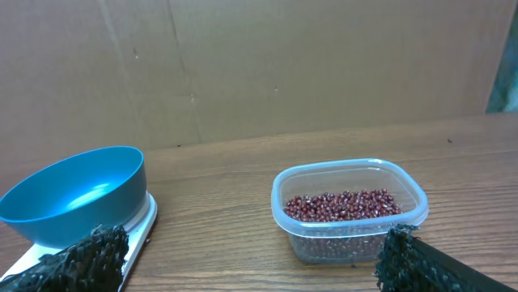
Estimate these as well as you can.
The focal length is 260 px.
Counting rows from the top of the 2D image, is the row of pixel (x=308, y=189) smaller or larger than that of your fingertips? Smaller
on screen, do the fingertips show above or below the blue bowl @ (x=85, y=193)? Below
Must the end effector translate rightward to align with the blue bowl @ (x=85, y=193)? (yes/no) No
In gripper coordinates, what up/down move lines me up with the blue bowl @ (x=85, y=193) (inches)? Down: 6.6 in
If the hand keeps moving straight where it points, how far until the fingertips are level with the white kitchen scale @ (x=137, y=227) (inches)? Roughly 8.1 in
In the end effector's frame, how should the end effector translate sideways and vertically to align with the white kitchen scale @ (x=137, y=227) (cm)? Left: 16.4 cm, then down: 18.1 cm
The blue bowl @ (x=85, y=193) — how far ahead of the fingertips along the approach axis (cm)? Roughly 26.6 cm
